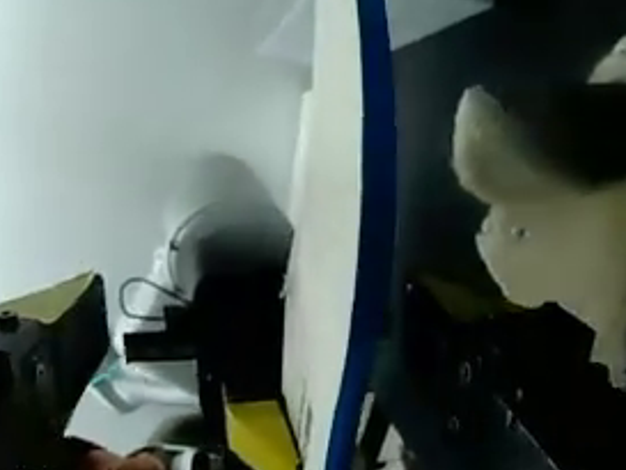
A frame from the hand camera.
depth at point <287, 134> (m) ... 1.5
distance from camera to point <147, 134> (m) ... 1.4
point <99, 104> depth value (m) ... 1.4
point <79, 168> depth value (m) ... 1.4
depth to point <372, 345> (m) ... 0.1
